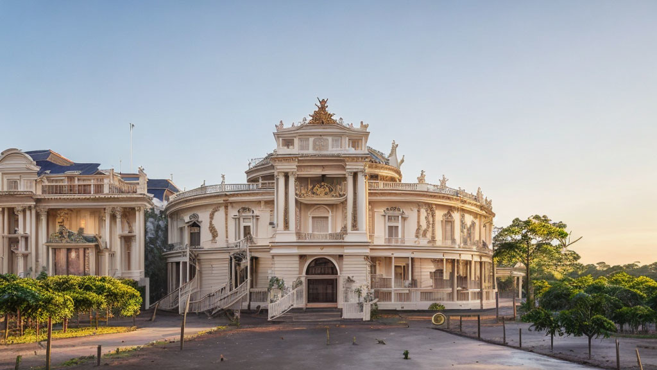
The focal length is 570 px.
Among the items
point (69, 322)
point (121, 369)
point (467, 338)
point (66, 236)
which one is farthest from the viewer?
point (66, 236)

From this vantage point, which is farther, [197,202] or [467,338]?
[197,202]

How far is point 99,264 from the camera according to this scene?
4925 centimetres

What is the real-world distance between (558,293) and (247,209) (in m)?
26.7

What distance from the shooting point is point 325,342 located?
96.1 ft

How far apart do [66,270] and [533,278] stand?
5931 cm

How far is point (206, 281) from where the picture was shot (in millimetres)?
50406

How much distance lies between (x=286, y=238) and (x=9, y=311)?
60.5 ft

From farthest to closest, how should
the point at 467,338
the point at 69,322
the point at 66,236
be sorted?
the point at 66,236
the point at 69,322
the point at 467,338

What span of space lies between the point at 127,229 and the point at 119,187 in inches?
153

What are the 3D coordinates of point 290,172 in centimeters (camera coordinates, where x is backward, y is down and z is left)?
(-4241, -94, 281)

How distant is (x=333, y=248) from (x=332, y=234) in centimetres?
123

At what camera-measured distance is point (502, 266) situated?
256 ft

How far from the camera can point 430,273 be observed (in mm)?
50375

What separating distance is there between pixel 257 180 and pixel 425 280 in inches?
735

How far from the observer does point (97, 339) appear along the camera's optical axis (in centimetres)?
3075

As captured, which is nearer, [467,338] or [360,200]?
[467,338]

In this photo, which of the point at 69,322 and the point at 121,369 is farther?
the point at 69,322

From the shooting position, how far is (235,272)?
1951 inches

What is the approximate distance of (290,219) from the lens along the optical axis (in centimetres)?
4212

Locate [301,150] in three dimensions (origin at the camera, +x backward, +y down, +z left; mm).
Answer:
(-43344, -2624, 2085)

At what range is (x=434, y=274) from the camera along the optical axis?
50.6m

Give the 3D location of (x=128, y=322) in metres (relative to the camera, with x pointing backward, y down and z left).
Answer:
(-39.41, 9.57, 13.89)
